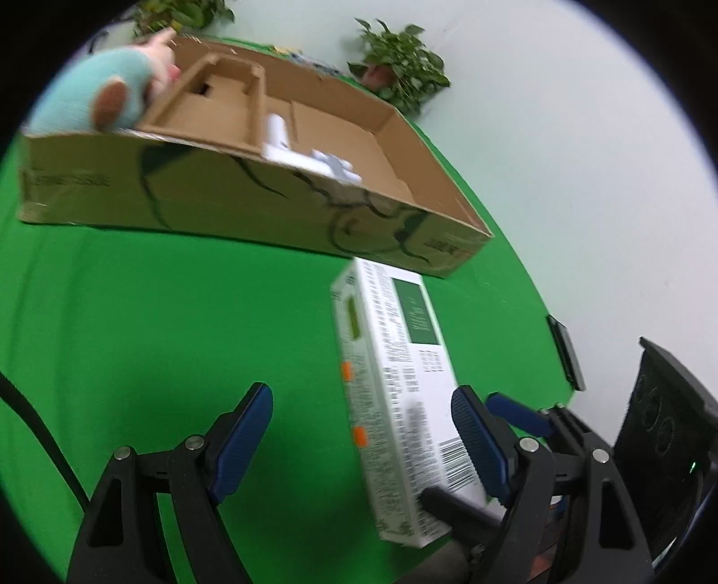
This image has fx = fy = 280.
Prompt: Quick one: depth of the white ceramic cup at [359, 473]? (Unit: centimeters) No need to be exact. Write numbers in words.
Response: No white ceramic cup in this image

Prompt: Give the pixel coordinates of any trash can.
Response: Not in frame

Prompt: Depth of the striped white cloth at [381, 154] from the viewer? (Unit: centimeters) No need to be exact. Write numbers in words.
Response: Striped white cloth not visible

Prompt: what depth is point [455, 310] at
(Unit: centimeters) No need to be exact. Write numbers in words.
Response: Twenty-nine centimetres

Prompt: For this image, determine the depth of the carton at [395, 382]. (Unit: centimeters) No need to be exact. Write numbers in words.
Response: Fifteen centimetres

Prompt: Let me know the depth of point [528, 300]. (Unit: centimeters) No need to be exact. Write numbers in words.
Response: Forty-nine centimetres

